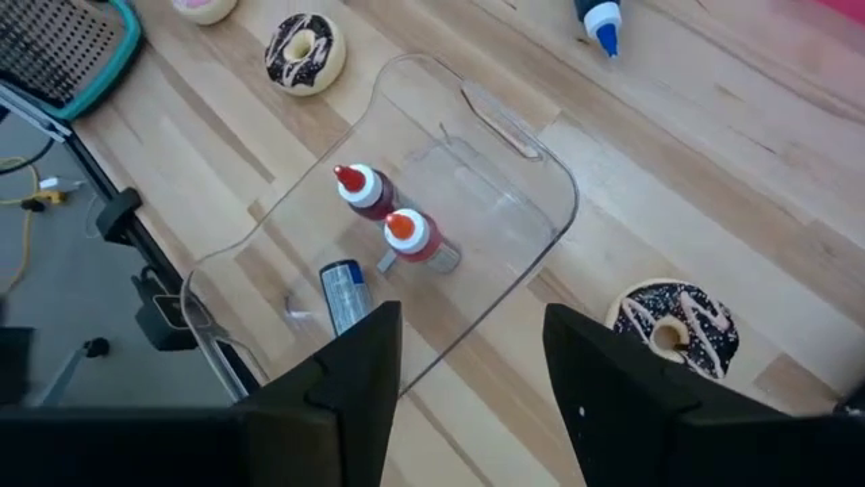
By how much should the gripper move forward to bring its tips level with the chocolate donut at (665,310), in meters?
0.171m

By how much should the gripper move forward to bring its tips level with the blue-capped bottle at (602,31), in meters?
0.297m

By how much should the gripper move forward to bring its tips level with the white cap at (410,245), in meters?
0.168m

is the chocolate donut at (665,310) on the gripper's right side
yes

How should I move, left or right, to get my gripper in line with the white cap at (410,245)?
left

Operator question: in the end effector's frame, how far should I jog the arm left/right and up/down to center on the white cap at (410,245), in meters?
0.026m to the left / 0.043m down

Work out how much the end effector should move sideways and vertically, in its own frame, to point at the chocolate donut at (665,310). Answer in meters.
0.149m to the right / 0.092m down

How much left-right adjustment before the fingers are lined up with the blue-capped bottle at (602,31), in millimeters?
125mm to the right

